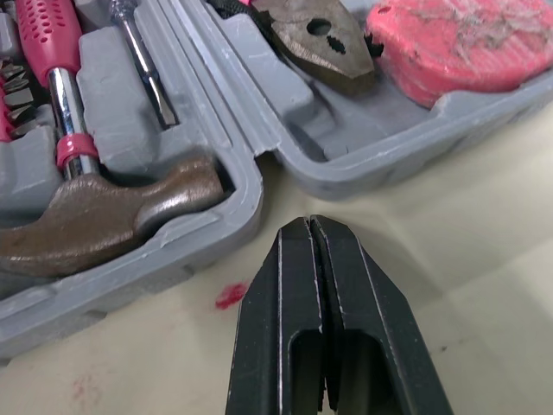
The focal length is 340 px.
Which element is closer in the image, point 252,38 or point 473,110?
point 473,110

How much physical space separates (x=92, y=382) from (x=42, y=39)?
0.122 metres

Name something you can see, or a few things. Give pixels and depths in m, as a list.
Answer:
- hinge (253,129): 0.100 m

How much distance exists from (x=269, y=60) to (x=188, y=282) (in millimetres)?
76

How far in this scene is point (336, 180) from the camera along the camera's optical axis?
0.088 meters

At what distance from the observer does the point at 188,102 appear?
11.2 centimetres

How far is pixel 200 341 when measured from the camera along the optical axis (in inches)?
3.69

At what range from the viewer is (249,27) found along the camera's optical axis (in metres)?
0.123

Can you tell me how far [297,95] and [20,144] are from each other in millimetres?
89

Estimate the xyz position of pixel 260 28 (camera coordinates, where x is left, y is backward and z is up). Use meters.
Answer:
(0.007, -0.127, 0.065)

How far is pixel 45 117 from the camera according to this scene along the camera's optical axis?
0.117m

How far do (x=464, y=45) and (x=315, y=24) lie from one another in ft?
0.163

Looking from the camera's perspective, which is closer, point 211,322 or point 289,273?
point 289,273

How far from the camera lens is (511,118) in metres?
0.106

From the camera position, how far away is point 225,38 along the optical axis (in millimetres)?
120

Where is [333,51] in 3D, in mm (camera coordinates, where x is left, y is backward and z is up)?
(-18, -111, 50)

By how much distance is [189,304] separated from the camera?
97mm
